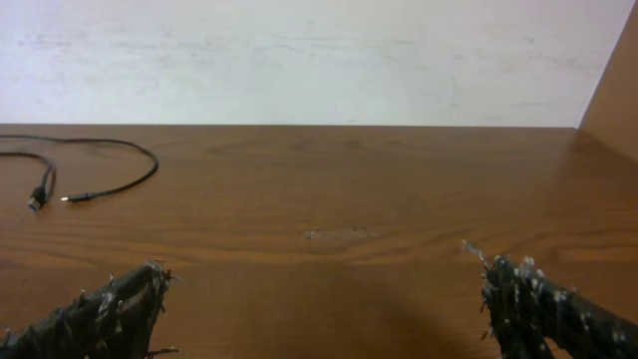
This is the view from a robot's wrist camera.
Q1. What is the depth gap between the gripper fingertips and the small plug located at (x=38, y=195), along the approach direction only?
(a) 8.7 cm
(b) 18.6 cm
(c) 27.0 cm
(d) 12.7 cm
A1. c

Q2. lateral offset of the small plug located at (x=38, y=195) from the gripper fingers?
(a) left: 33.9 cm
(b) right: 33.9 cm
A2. a

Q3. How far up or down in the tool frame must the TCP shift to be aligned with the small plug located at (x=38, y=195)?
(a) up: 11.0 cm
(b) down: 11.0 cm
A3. b

